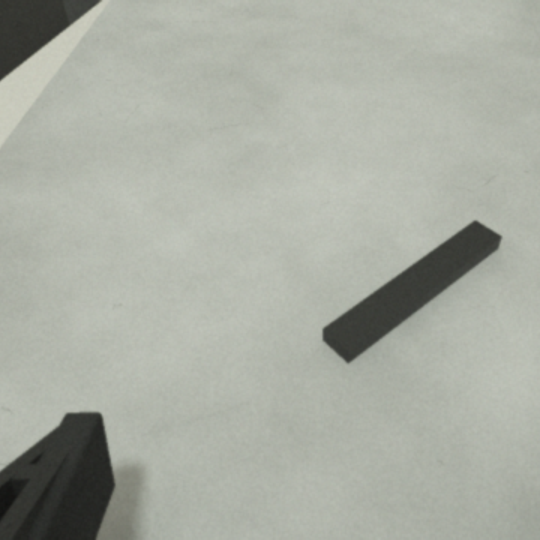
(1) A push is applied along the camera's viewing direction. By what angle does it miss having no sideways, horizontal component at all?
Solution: Approx. 43°
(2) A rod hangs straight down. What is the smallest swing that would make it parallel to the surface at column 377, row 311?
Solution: Approx. 90°
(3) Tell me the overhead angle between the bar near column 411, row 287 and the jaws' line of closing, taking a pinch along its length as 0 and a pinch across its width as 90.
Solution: Approx. 39°
